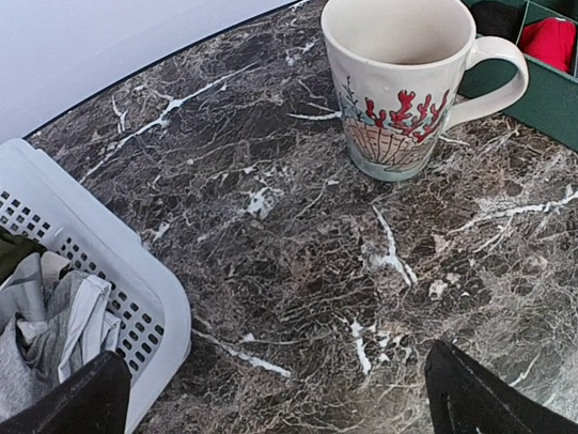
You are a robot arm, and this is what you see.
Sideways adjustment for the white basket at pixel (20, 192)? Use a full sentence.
The left/right displacement of the white basket relative to the tool tip is 23.8 centimeters left.
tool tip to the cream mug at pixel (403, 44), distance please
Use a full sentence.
Right now, the cream mug is 23.2 centimeters from the gripper tips.
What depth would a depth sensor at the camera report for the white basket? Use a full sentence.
By my estimate, the white basket is 29.1 centimeters from the camera.
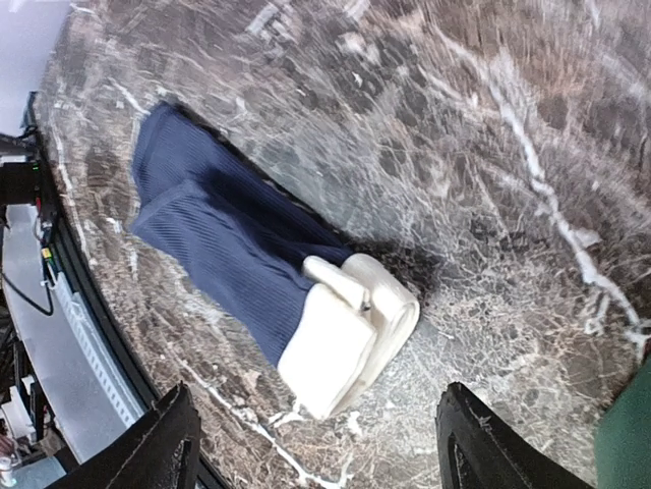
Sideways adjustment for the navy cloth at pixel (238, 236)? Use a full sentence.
The left/right displacement of the navy cloth relative to the tool tip is 4.1 centimeters left.
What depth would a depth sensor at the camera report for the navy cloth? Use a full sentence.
By my estimate, the navy cloth is 17.7 centimeters from the camera.
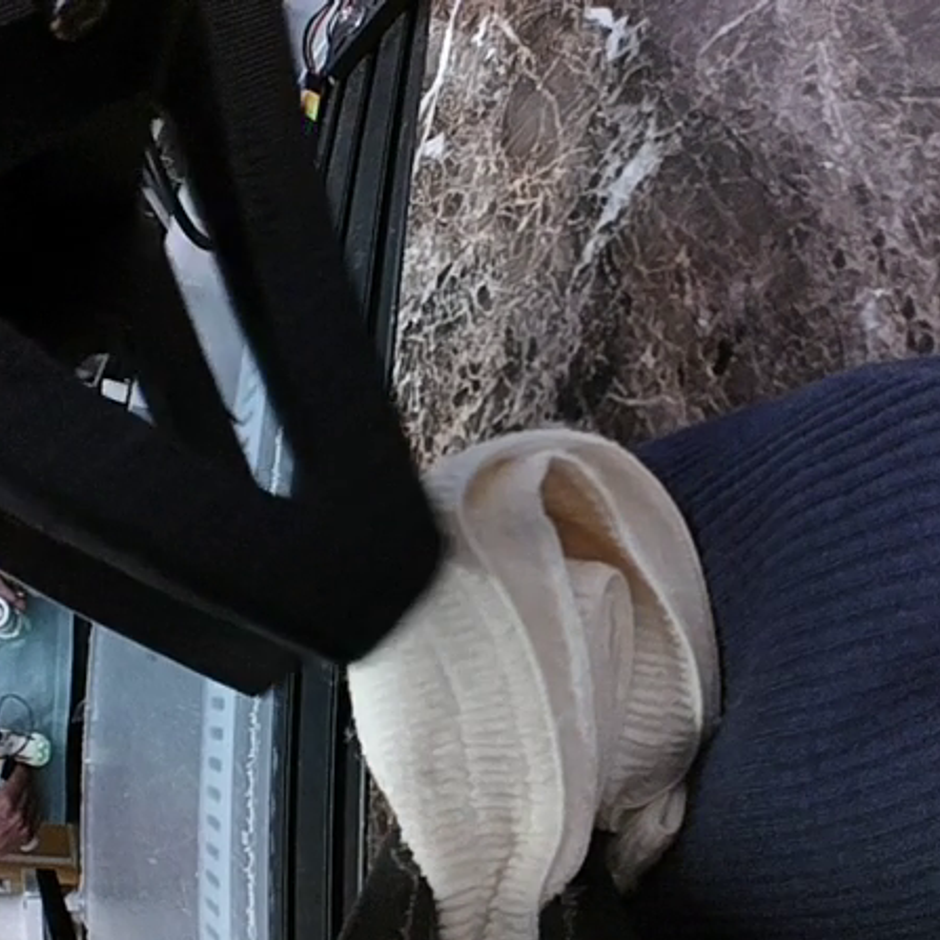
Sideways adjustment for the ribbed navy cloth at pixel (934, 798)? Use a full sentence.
The left/right displacement of the ribbed navy cloth relative to the tool tip is 4.4 centimeters right.
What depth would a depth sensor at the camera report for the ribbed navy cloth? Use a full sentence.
By my estimate, the ribbed navy cloth is 5.7 centimeters from the camera.
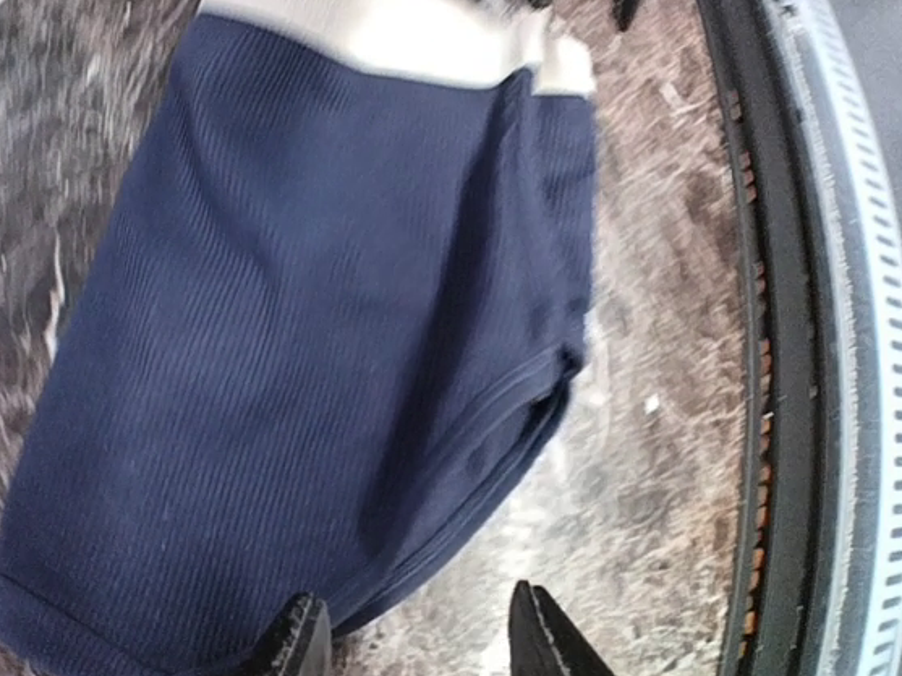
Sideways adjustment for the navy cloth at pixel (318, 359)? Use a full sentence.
The left/right displacement of the navy cloth relative to the tool tip is 2.7 centimeters left.
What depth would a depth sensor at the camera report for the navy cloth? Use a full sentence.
By my estimate, the navy cloth is 15.0 centimeters from the camera.
